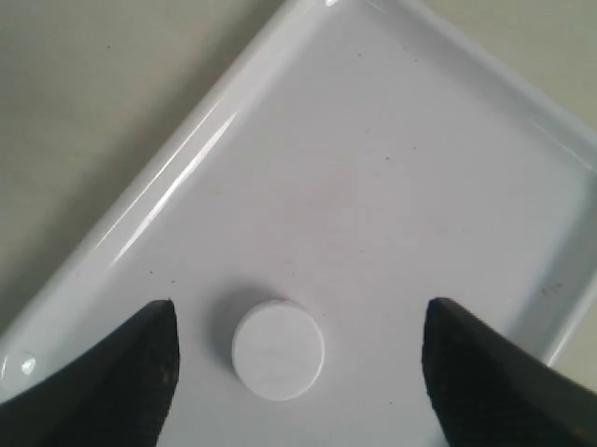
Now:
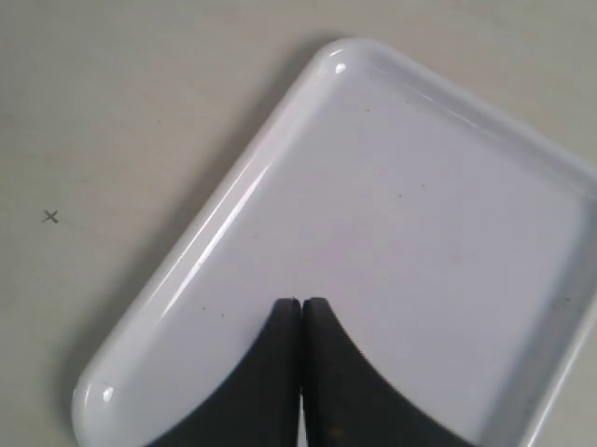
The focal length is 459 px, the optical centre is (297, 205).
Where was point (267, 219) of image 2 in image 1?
[233, 173]
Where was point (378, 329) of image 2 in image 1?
[351, 306]
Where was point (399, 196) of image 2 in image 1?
[387, 157]
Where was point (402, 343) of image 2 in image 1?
[377, 323]
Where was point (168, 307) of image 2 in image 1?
[108, 269]
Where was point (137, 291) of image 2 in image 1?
[71, 248]
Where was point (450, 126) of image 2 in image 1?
[450, 81]
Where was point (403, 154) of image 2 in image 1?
[395, 109]
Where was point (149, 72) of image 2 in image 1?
out of view
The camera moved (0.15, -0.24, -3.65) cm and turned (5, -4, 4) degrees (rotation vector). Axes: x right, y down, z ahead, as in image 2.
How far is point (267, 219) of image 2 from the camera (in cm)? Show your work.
Match in image 1: (233, 173)
Lens distortion: small
Corrected for the turn = (233, 173) rotated by (-5, 4, -4) degrees = (265, 217)
Parallax in x = 265 - 267 = -2 px, too small to triangulate
Estimated depth ≈ 26.0 cm
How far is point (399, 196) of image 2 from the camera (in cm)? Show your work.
Match in image 1: (387, 157)
Lens distortion: small
Corrected for the turn = (387, 157) rotated by (-5, 4, -4) degrees = (418, 189)
Parallax in x = 418 - 399 = 19 px
Pixels from centre = 418 - 297 = 121 px
Depth = (focal length * move right - pixels from centre * move ahead) / parallax = (459 * 0.15 - 121 * (-3.65)) / 19 = (68.85 - (-441.65)) / 19 = 510.5 / 19 = 26.9 cm
